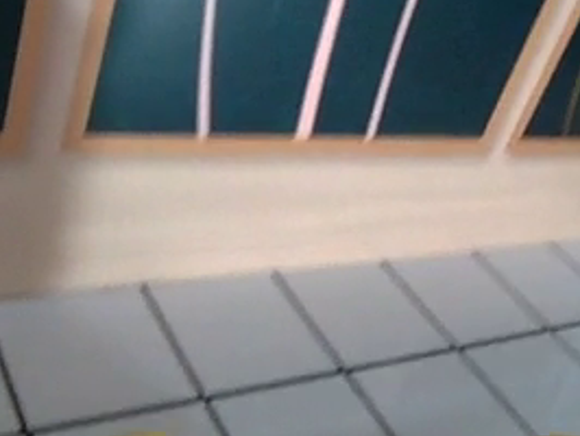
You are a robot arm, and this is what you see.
Input: How far is point [264, 221] from point [190, 147]?
A. 9 centimetres B. 5 centimetres C. 17 centimetres D. 33 centimetres
Output: A
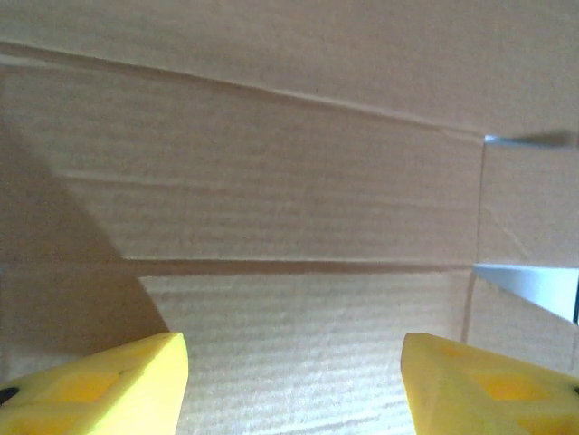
Input: How far is point [257, 140] from point [336, 253]?
A. 4 centimetres B. 1 centimetre C. 2 centimetres D. 7 centimetres
Output: A
